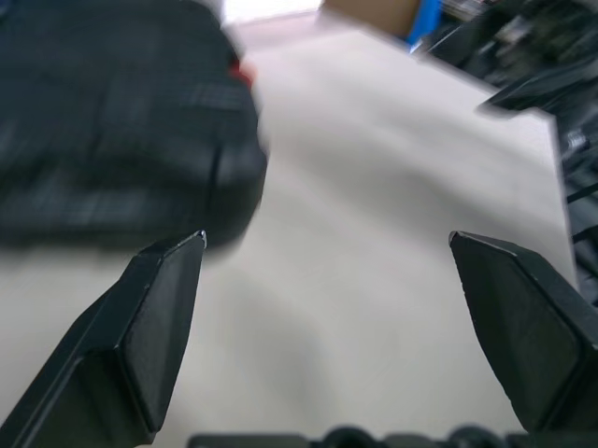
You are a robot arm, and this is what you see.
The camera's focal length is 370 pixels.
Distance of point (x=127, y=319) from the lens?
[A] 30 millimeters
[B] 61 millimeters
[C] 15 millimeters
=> [B]
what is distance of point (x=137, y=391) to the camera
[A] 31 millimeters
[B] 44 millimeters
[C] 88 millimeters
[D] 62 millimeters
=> [D]
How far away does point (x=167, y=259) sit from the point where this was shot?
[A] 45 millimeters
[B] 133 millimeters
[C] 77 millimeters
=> [C]
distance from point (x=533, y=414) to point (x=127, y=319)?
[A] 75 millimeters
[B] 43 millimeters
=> [A]
